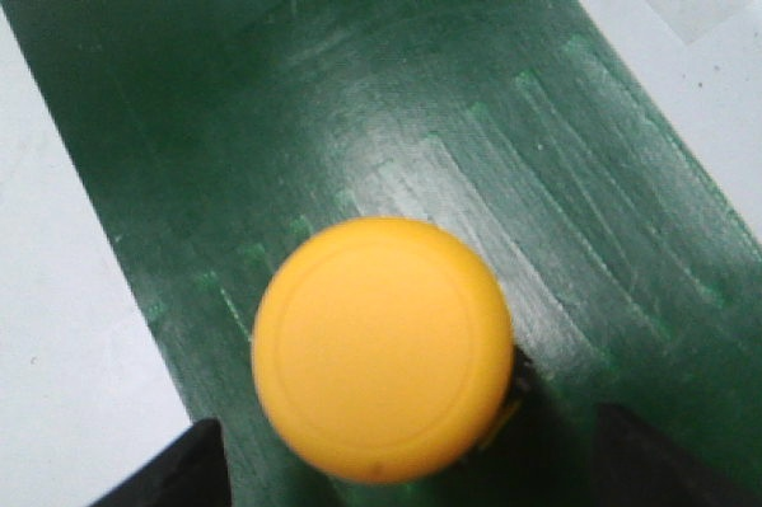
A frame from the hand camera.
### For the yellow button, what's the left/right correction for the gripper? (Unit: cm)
0.6 cm to the left

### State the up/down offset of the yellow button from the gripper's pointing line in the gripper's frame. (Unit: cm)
2.9 cm up

